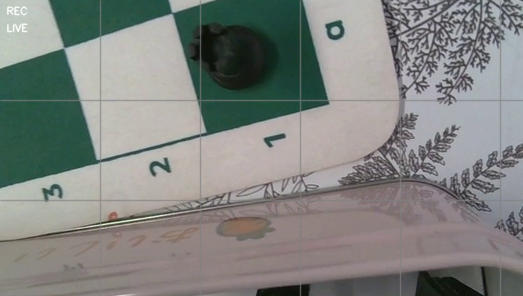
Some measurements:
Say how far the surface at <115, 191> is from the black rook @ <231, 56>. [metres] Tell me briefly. Around 0.063 m, point to point.
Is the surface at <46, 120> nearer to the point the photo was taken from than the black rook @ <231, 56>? No.
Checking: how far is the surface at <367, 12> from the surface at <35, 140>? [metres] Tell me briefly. Around 0.110 m.
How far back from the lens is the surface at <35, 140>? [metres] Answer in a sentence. It's about 0.128 m away.
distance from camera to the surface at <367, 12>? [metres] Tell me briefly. Estimated at 0.107 m.
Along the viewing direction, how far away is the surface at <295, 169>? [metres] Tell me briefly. Close to 0.116 m.
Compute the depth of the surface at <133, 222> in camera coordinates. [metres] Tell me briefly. About 0.125 m.
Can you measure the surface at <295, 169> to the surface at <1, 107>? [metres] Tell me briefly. 0.097 m or so.
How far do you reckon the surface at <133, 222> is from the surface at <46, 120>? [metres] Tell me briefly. Approximately 0.043 m.
